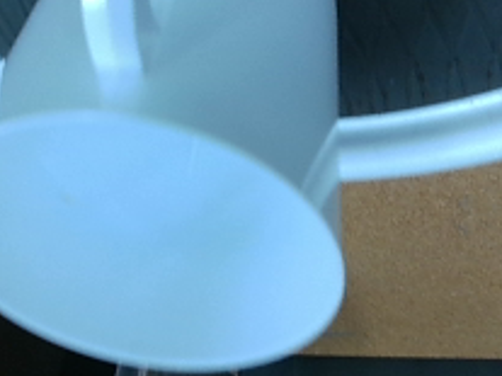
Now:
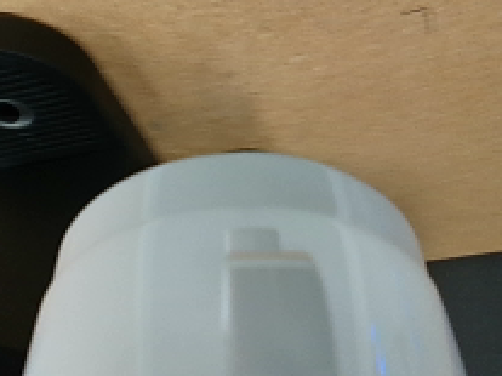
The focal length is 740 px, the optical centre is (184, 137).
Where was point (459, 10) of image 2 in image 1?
hidden
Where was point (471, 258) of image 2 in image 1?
[406, 358]
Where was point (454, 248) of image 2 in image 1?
[391, 348]
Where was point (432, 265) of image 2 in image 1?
[370, 360]
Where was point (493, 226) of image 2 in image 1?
[426, 334]
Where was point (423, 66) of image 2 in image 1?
[368, 193]
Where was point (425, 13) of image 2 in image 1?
hidden
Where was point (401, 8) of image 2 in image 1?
hidden
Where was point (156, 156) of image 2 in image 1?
hidden
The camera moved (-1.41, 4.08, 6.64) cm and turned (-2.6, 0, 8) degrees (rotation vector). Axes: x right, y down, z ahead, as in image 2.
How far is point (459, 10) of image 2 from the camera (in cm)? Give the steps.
Same point in image 1: hidden, so can't triangulate
Depth by eye: about 42.3 cm
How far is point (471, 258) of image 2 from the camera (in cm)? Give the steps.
Same point in image 1: (406, 358)
Lens distortion: small
Without the rotation = (406, 358) rotated by (2.6, 0, -8) degrees = (429, 290)
Disparity in x = 429 - 471 = -42 px
Pixels from centre = 429 - 184 = 245 px
Depth = (focal length * move right - pixels from centre * move ahead) / disparity = (740 * (-1.41) - 245 * 6.64) / (-42) = (-1043.4 - 1626.8) / (-42) = -2670.2 / (-42) = 63.6 cm
